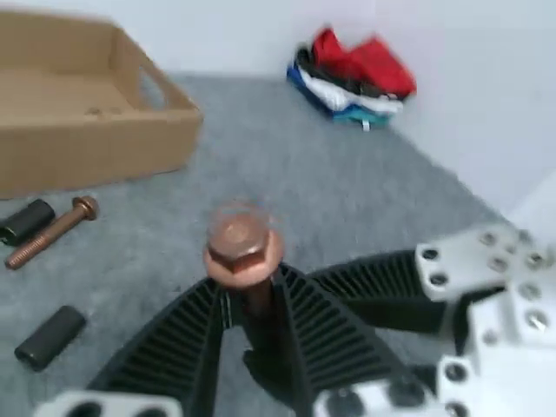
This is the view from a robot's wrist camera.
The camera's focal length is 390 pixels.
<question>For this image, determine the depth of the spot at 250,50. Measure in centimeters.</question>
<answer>61.7 centimeters, roughly.</answer>
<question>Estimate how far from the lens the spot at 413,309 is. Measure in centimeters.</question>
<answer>Maybe 13.2 centimeters.</answer>
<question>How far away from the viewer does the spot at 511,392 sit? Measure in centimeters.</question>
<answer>It's 9.4 centimeters away.</answer>
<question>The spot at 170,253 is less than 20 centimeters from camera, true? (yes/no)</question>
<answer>No</answer>
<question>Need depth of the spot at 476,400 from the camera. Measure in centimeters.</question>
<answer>I'd say 9.6 centimeters.</answer>
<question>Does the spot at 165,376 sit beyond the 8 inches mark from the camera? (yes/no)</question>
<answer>No</answer>
